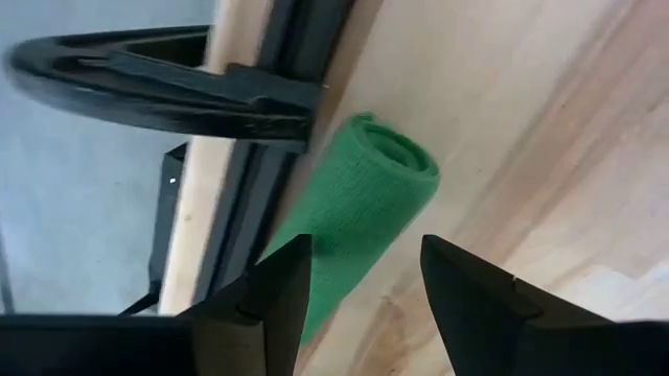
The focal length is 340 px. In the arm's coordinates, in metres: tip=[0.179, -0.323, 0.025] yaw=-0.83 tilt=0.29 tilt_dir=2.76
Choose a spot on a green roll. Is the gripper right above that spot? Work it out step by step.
Green roll: pixel (370, 189)
Going straight down, the gripper lands at: (367, 247)
Offset right in the picture ≈ 0.000 m
Offset up in the picture ≈ 0.022 m
Picture right, in the arm's axes = (cos(yaw), sin(yaw)) = (cos(-0.83), sin(-0.83)) = (0.675, -0.738)
Picture up, in the arm's axes = (-sin(yaw), cos(yaw)) = (0.738, 0.675)
Move = offset right · picture right + offset up · picture up = 0.000 · (0.675, -0.738) + 0.022 · (0.738, 0.675) = (0.016, 0.015) m
Target = tip + move = (0.179, -0.323) + (0.016, 0.015) = (0.195, -0.308) m
Length of the move = √(0.016² + 0.015²) = 0.022 m
Lined up (within 0.02 m)? 0.022 ≥ 0.02, so no
